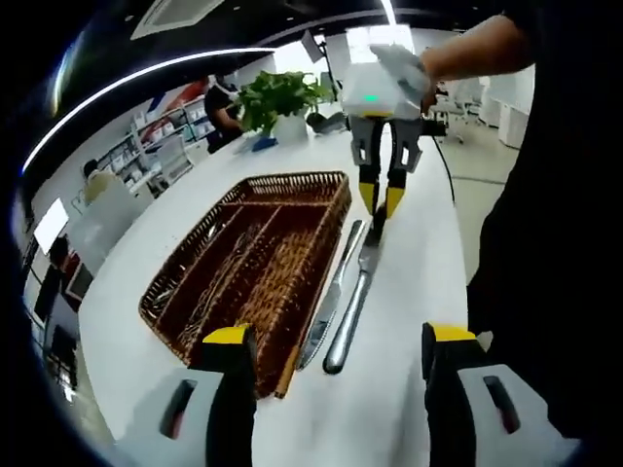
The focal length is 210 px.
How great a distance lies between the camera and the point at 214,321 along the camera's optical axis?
0.194 m

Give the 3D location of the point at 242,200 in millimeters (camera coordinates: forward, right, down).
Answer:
(432, -201, -88)

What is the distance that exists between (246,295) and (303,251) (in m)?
0.099

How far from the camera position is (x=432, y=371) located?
7.2cm

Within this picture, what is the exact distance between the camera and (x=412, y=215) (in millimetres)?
307

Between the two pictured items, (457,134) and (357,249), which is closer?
(357,249)

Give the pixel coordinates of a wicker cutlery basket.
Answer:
(292, 198)

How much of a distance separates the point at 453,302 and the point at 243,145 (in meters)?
1.029

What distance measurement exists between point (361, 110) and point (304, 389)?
25.5 cm

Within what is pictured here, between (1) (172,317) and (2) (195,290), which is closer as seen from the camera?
(1) (172,317)

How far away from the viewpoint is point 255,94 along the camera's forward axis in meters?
0.550

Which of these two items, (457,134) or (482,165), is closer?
(482,165)

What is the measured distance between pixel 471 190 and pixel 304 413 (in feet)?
6.278

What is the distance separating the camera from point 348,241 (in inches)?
11.42

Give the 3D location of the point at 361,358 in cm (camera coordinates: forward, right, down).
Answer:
(17.2, 2.9, 11.4)

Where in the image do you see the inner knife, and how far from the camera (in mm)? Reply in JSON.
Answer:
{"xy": [330, 305], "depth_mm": 222}

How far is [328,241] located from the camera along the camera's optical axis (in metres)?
0.268

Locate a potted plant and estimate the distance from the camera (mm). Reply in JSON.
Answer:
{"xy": [276, 98], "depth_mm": 564}

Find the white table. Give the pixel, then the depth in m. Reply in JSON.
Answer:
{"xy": [414, 271], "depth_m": 0.233}

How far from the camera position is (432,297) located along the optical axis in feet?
0.667

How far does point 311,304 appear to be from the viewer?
0.225 metres

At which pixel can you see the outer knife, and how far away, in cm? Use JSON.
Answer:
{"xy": [349, 310], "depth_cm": 21.4}
